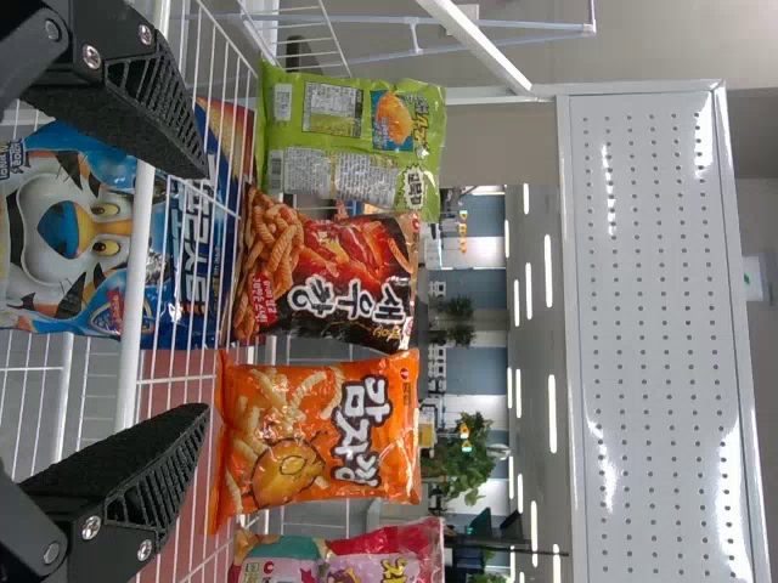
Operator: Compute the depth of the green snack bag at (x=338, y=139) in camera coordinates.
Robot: Close to 52.7cm.
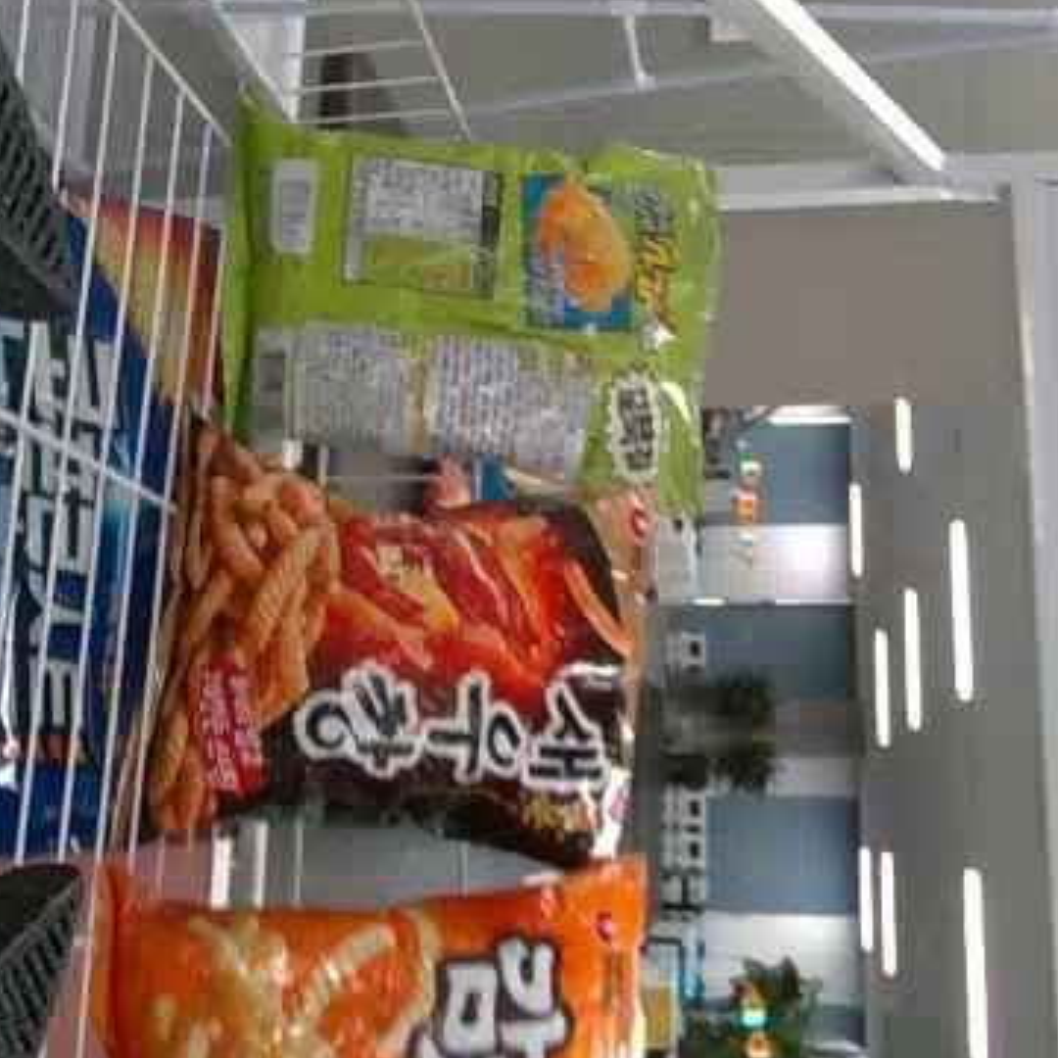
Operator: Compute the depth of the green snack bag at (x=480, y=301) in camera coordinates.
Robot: Close to 49.0cm.
